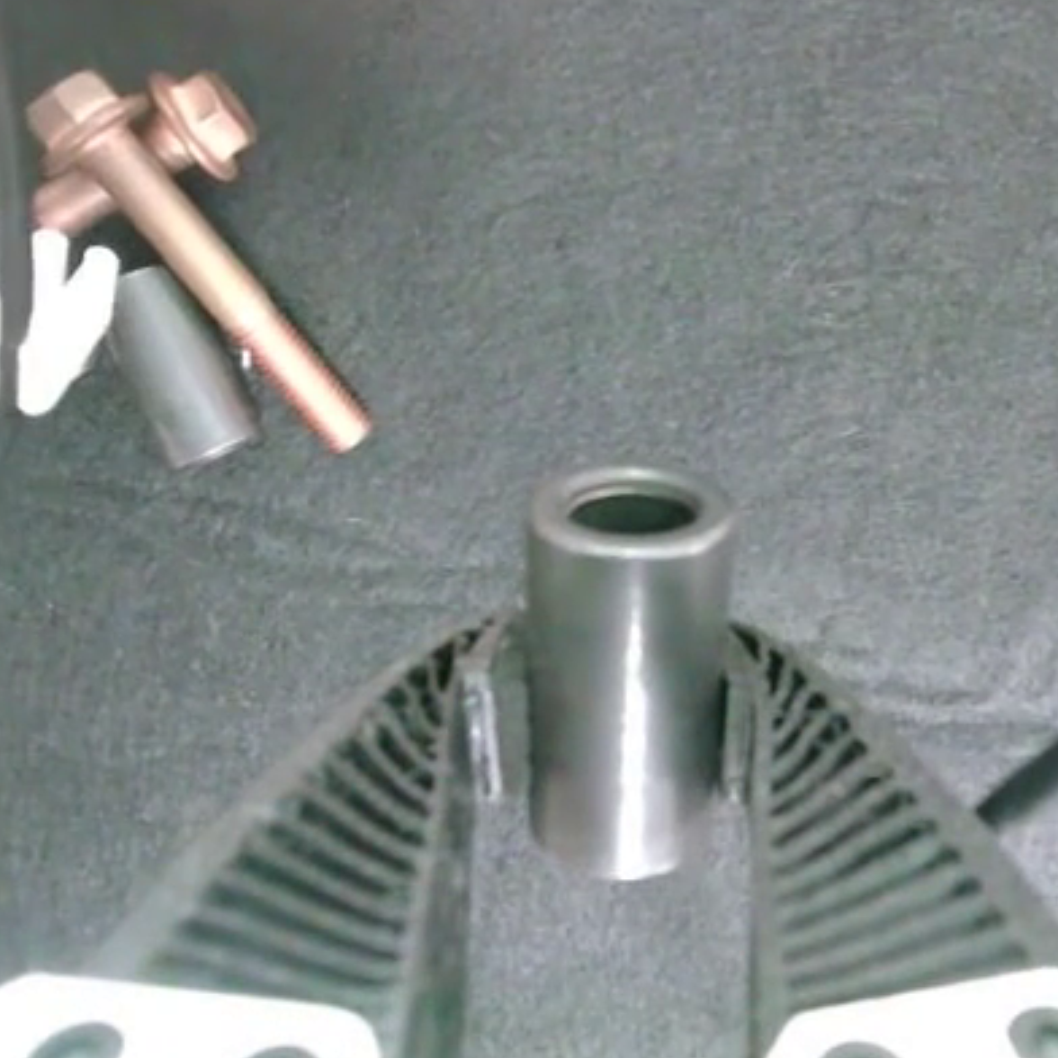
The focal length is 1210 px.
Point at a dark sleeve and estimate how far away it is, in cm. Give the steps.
Pixel: (632, 721)
Edges: (529, 668), (721, 679)
Size in pixels = √((721 - 529)² + (679 - 668)²) = 192 px
Actual size ≈ 1.8 cm
Depth = focal length · actual size / size in pixels = 1210 · 1.8 / 192 = 11.3 cm
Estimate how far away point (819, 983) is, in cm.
8.2
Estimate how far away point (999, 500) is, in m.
0.237
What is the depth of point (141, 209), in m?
0.203
